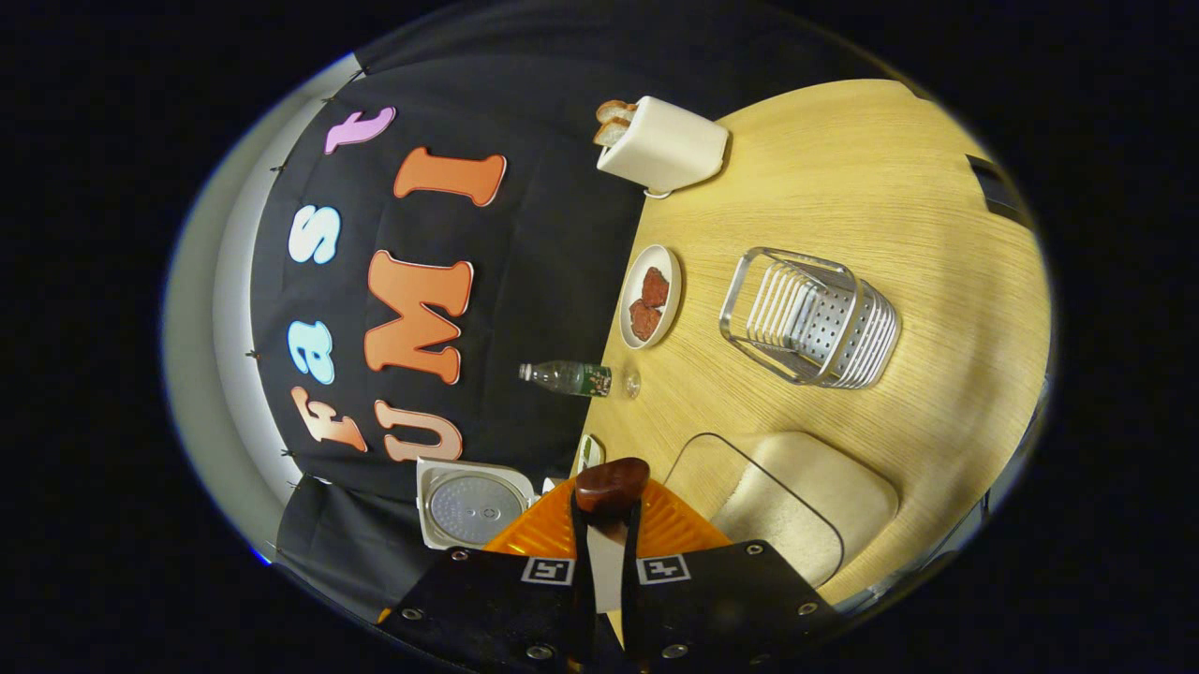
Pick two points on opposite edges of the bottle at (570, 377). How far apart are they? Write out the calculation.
True size ≈ 16.0 cm
Edge pixels: (519, 371), (611, 383)
Size in the image = sqrt((611 - 519)^2 + (383 - 371)^2) = 93 px
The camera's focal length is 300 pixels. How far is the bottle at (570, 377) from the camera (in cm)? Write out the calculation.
Distance = focal length * true size / size in the image = 300 * 16.0 / 93 = 51.6 cm
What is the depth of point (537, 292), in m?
0.74
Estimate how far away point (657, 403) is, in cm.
47.9
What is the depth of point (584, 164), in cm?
64.6
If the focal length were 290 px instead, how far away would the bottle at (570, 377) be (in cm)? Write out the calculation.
Distance = focal length * true size / size in the image = 290 * 16.0 / 93 = 49.9 cm
